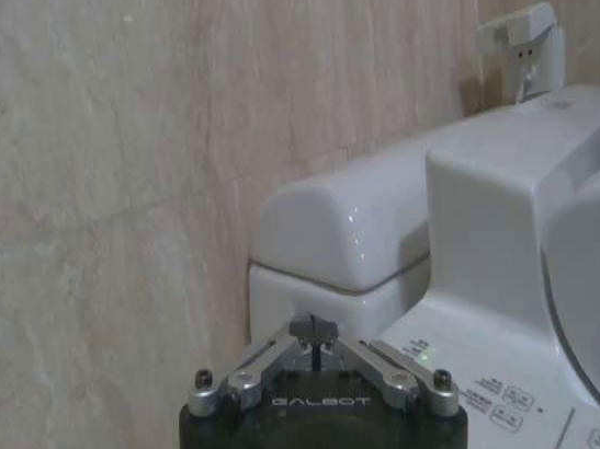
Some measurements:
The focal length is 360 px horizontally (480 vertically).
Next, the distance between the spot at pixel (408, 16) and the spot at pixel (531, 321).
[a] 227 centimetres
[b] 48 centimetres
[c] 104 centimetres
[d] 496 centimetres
[b]
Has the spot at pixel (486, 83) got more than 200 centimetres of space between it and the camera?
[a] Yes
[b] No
[b]
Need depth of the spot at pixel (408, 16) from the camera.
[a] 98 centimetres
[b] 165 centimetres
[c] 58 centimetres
[c]
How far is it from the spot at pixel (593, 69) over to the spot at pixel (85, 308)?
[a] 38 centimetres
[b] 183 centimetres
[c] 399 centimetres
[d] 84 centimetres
[d]
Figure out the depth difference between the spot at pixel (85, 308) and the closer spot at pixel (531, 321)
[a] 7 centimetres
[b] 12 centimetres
[a]
